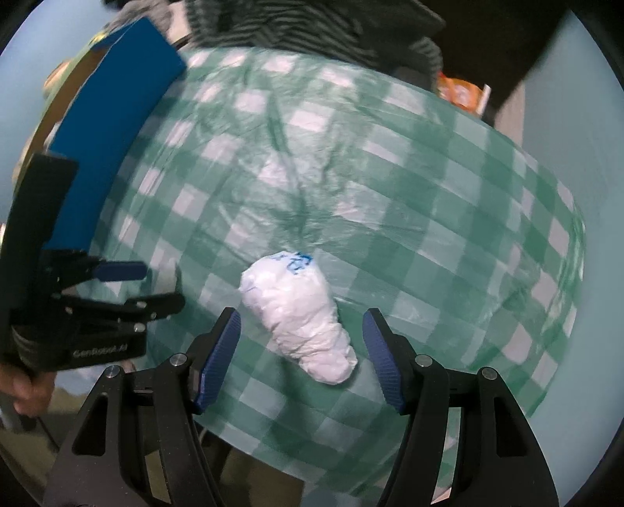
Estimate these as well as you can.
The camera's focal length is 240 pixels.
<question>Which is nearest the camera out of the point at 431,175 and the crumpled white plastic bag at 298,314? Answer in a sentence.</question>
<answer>Of the point at 431,175 and the crumpled white plastic bag at 298,314, the shallower in depth is the crumpled white plastic bag at 298,314.</answer>
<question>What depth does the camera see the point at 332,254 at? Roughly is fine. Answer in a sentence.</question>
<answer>The depth at the point at 332,254 is 17cm.</answer>
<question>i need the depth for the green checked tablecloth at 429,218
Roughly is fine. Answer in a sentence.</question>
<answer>From the lens, the green checked tablecloth at 429,218 is about 16cm away.</answer>
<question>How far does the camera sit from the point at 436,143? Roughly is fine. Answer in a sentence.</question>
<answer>The camera is separated from the point at 436,143 by 17cm.</answer>
